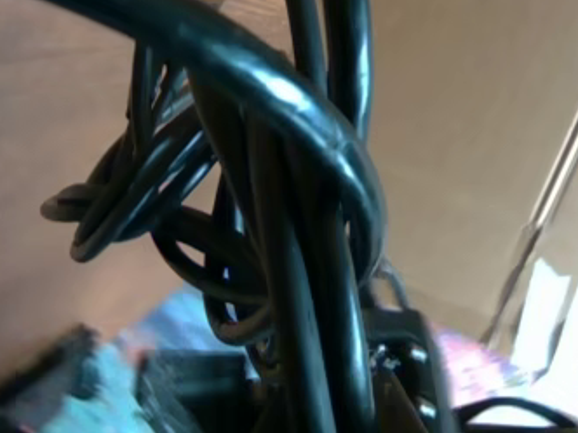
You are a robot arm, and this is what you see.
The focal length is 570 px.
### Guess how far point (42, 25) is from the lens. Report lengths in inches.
16.2 inches.

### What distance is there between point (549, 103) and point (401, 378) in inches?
25.7 inches.

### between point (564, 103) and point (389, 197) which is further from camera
Point (389, 197).

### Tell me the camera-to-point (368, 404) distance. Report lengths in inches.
3.0 inches.

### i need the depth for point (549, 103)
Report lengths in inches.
29.2 inches.

